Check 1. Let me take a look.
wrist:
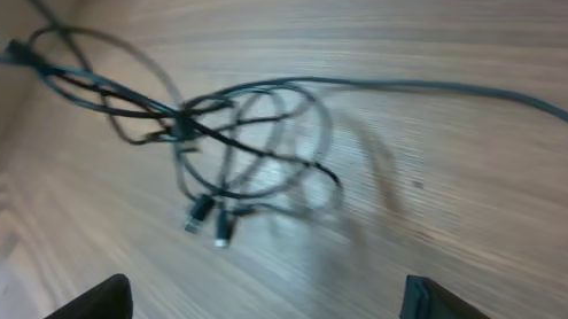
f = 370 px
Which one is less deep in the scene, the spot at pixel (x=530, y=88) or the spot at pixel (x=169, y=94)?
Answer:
spot at pixel (x=530, y=88)
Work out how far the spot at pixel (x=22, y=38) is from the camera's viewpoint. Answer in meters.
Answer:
0.800
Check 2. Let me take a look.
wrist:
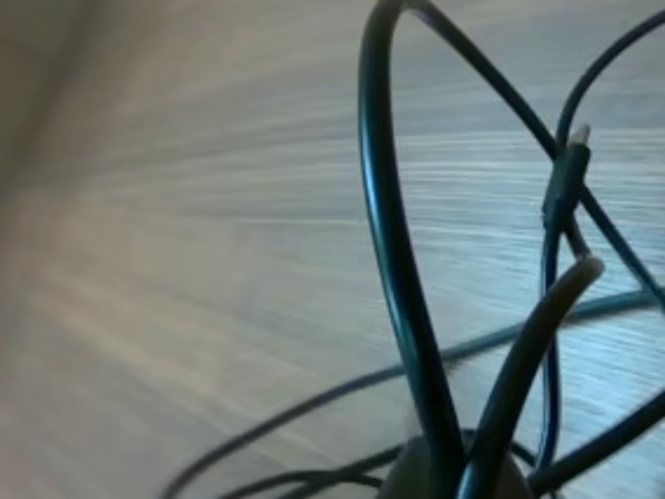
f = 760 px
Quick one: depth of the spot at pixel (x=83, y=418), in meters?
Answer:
0.527
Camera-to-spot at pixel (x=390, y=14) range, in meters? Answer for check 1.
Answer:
0.333
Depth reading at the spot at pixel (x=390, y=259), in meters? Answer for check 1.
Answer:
0.257
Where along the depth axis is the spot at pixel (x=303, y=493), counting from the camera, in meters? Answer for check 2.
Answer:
0.321
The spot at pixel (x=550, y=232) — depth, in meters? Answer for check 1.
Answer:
0.214
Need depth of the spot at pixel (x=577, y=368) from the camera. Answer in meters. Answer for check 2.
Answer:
0.231
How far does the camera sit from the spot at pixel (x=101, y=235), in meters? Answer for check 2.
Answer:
0.627
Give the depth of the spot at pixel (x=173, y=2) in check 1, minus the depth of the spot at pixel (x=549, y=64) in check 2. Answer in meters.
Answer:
0.290
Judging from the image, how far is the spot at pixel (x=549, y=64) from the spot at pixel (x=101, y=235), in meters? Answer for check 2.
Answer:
0.434
